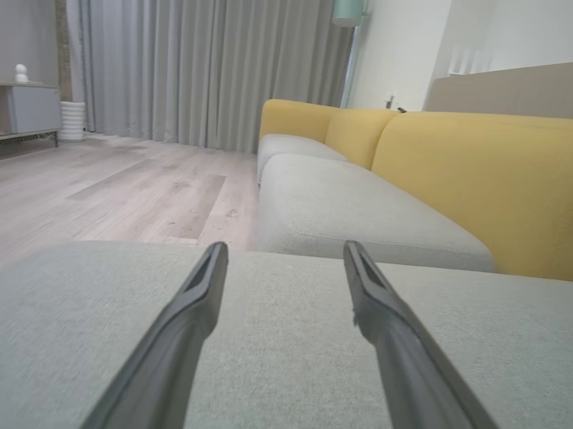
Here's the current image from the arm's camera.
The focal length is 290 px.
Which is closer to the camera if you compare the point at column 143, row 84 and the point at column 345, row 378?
The point at column 345, row 378.
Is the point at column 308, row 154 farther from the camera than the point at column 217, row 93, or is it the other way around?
The point at column 217, row 93.
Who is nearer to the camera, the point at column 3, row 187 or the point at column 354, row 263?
The point at column 354, row 263.
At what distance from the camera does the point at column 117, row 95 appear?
10.9 feet.
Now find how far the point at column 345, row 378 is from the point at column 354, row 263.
0.6 feet.
